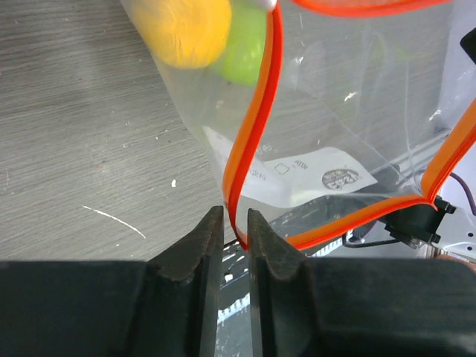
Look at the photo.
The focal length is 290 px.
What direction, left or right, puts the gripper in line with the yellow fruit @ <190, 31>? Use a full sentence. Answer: To reach the yellow fruit @ <190, 31>, the hand has to go left.
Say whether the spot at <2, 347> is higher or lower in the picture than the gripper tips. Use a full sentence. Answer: In the picture, the spot at <2, 347> appears lower than the gripper tips.
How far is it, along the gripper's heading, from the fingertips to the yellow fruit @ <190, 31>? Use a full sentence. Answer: The gripper's remaining advance to be level with the yellow fruit @ <190, 31> is 14.7 centimetres.
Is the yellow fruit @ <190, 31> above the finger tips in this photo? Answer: Yes.
